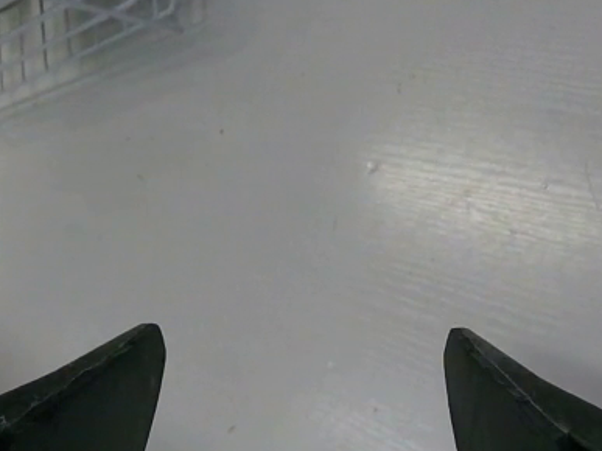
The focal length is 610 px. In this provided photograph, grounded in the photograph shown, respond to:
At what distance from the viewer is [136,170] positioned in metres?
0.423

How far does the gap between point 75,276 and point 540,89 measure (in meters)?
0.345

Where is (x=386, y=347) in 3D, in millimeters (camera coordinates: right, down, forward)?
(43, 61, 303)

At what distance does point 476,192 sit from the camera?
281 millimetres

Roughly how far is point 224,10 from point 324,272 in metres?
0.176

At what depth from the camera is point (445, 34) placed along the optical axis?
0.296m

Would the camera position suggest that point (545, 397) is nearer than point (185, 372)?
Yes

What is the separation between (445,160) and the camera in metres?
0.292

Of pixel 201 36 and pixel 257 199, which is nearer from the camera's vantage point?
pixel 257 199

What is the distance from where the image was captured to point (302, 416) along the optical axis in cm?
33.0

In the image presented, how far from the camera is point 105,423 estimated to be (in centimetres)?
11.2

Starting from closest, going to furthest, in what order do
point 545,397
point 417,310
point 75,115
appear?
point 545,397 → point 417,310 → point 75,115

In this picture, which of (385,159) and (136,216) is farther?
(136,216)

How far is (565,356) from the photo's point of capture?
253mm

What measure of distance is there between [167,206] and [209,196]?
0.038 metres

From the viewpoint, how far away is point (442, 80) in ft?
0.970

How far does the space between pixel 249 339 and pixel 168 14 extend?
0.217 metres

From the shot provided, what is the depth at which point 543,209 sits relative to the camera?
0.263 meters

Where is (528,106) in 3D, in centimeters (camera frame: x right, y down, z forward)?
(10.1, -5.3, 27.0)

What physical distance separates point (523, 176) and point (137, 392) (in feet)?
0.661

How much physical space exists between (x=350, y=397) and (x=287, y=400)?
1.65 inches

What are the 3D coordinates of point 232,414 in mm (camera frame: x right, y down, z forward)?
(-41, 113, 360)

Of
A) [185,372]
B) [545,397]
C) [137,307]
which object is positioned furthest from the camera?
[137,307]
